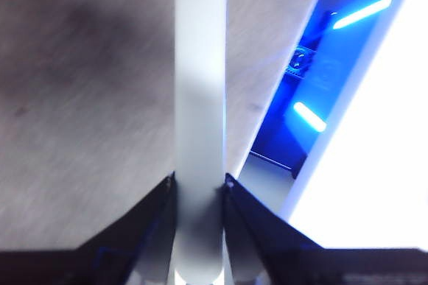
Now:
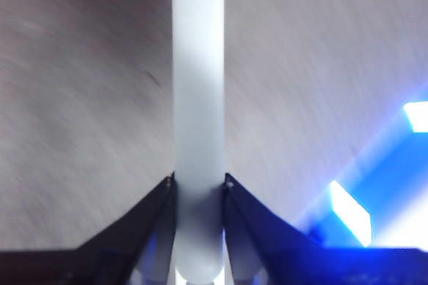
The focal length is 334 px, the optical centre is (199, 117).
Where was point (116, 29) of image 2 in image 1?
out of view
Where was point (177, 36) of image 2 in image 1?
moved
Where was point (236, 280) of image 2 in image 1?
on the gripper
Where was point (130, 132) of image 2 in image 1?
[24, 174]
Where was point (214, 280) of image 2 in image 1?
moved
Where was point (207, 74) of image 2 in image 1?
moved
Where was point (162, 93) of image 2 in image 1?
[37, 124]
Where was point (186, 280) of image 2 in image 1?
moved
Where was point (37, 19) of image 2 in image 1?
out of view
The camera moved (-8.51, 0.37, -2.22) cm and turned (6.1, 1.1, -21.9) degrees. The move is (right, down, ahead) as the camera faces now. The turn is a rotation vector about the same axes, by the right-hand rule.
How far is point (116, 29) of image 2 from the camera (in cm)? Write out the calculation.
In image 1: out of view, so can't triangulate
Depth ≈ 24.7 cm
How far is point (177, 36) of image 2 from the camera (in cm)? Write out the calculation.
In image 1: it moved, so can't triangulate
Depth ≈ 11.1 cm
